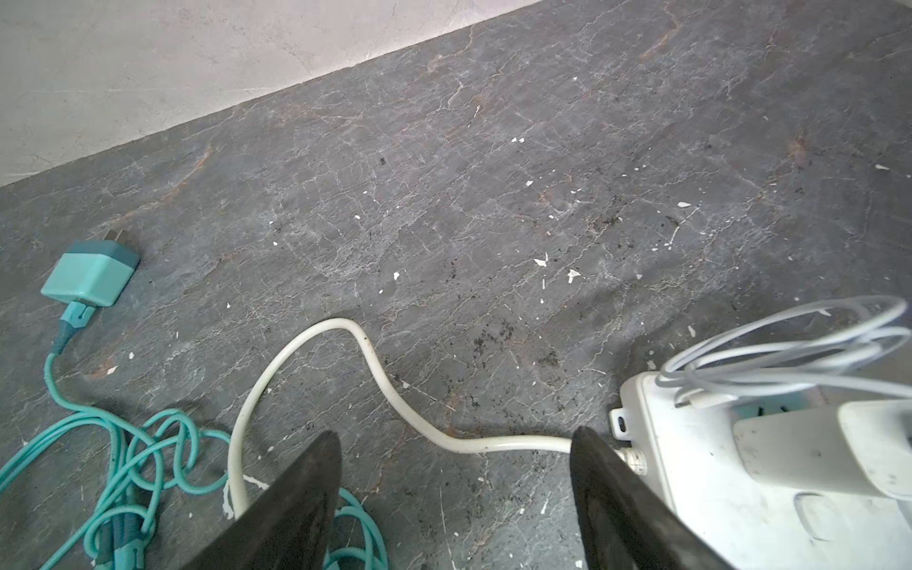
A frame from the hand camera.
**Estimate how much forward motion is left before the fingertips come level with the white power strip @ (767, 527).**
The white power strip @ (767, 527) is 0.016 m ahead.

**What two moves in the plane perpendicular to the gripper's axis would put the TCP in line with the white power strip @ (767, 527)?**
The sideways and vertical offset from the gripper's axis to the white power strip @ (767, 527) is 0.138 m to the right and 0.071 m down.

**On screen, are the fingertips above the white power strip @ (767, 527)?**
Yes.

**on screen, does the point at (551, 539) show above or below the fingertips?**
In the image, the point at (551, 539) is below the fingertips.

